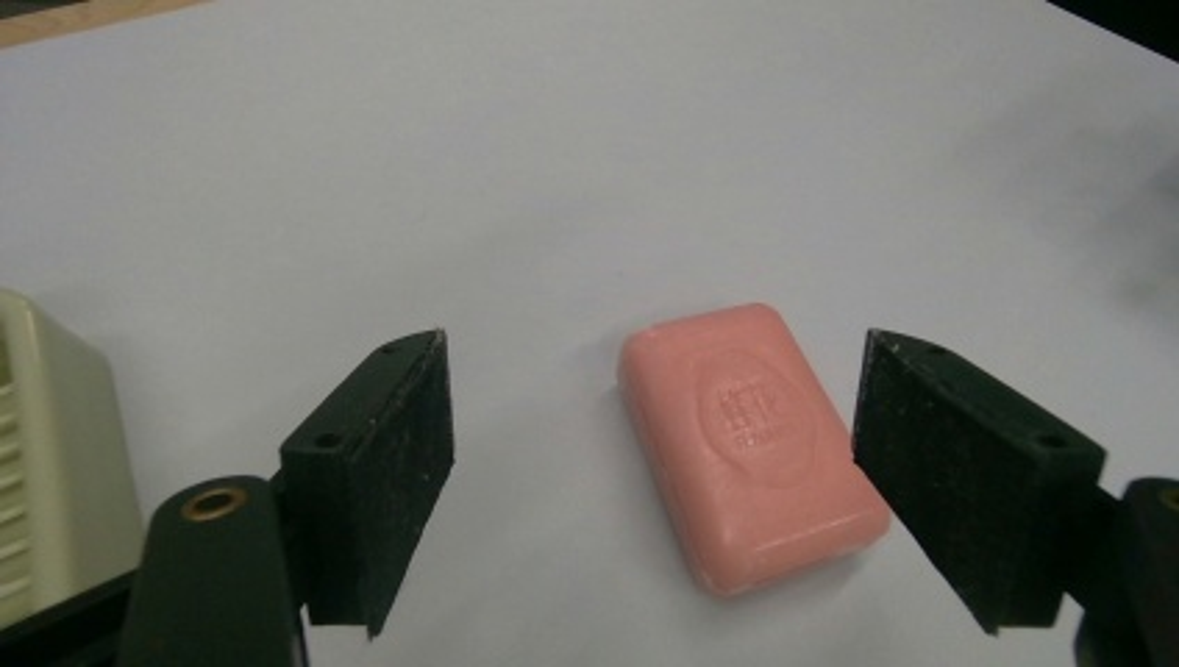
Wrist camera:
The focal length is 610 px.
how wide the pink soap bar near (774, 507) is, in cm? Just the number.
5.2
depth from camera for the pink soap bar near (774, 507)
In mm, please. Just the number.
153
